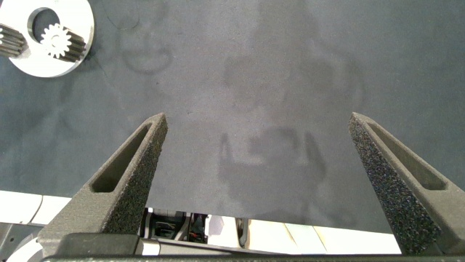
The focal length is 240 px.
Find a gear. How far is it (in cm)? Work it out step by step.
Location: (63, 43)
Opposite edges: (56, 58), (70, 30)
Size in pixels = √((70 − 56)² + (58 − 30)²) = 31 px
Real size ≈ 4.0 cm
Depth = focal length × real size / size in pixels = 240 × 4.0 / 31 = 31.0 cm
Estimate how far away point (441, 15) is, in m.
0.270
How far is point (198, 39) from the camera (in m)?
0.302
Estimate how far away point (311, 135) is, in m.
0.291
